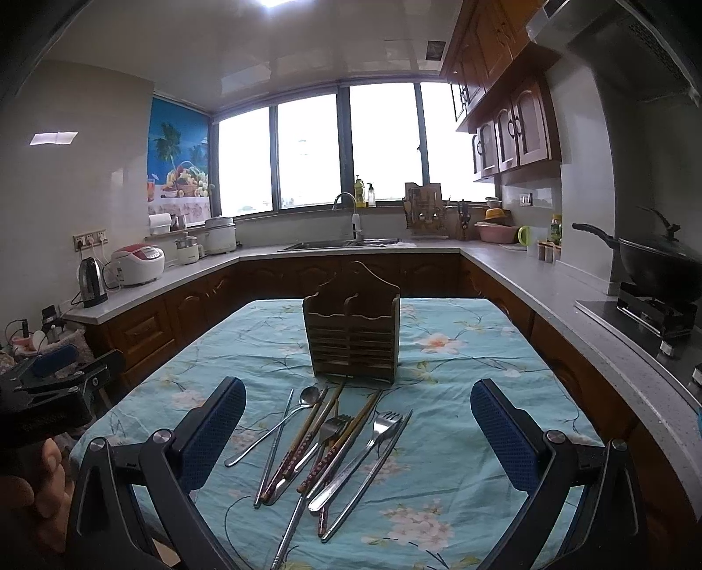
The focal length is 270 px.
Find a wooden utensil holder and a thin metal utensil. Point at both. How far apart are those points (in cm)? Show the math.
Wooden utensil holder: at (352, 317), depth ~ 40.6 cm
Thin metal utensil: at (384, 424), depth ~ 32.8 cm
Difference across the image ~ 14.4 cm
Depth difference = 40.6 - 32.8 = 7.8 cm
Distance = sqrt(difference across the image**2 + depth difference**2) = sqrt(14.4**2 + 7.8**2) = 16.4 cm
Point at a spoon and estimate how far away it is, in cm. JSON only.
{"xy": [310, 394], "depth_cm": 40.0}
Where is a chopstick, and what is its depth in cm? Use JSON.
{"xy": [376, 468], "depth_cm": 26.2}
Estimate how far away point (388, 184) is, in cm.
228.1
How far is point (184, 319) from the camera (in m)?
1.220
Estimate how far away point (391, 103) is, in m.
2.023
